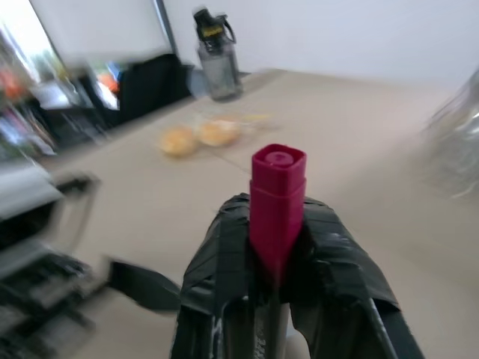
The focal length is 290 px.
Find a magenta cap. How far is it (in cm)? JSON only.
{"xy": [277, 200], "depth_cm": 5.9}
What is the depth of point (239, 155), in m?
0.45
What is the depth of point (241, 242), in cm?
6.3
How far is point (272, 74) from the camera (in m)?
0.72
